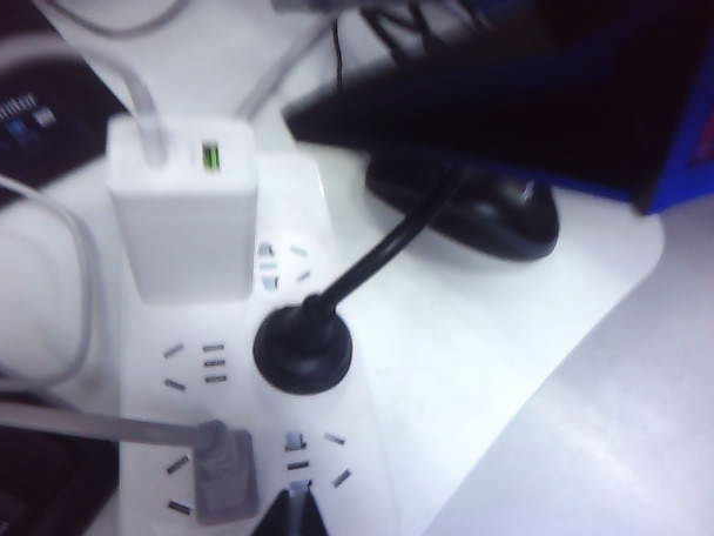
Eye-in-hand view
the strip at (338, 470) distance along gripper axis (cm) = 7
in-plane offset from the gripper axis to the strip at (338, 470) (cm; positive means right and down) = (1, 7)
